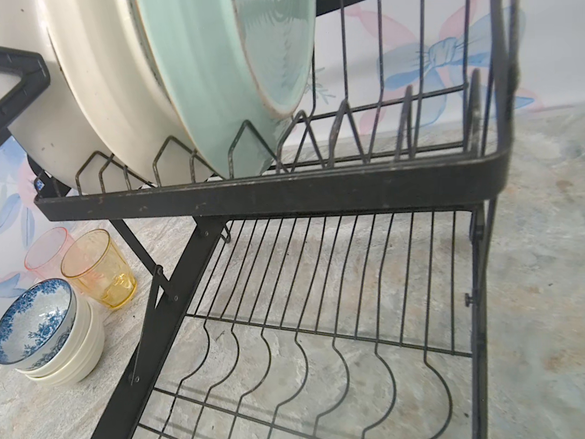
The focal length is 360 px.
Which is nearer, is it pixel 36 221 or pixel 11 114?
pixel 11 114

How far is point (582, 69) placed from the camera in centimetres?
52.1

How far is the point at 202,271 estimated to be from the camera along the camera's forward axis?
439 millimetres

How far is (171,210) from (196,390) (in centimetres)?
25.4

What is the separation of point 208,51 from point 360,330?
0.972 feet

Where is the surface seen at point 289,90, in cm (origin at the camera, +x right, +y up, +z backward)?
(-0.5, 7.1, -23.2)

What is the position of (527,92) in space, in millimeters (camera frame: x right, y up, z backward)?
(257, 133, -546)

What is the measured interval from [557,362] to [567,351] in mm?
11

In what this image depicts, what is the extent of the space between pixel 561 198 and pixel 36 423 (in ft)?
2.029

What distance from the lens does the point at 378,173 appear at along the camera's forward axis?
0.490ft

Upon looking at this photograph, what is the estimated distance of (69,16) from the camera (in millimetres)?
150

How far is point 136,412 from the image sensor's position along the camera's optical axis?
0.321 metres

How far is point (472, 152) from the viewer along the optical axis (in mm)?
149

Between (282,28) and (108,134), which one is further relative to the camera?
(282,28)

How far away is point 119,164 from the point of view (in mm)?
209

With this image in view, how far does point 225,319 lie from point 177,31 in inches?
12.97

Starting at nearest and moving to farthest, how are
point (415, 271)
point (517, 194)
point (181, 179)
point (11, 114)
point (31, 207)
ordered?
point (11, 114) < point (181, 179) < point (415, 271) < point (517, 194) < point (31, 207)

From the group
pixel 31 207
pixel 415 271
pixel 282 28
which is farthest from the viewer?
pixel 31 207

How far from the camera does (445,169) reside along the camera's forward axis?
0.478ft

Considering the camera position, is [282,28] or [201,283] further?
[201,283]

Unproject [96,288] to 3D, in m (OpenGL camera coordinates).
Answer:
(-0.261, -0.085, -0.432)

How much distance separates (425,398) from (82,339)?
34.7cm

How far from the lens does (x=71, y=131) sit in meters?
0.197
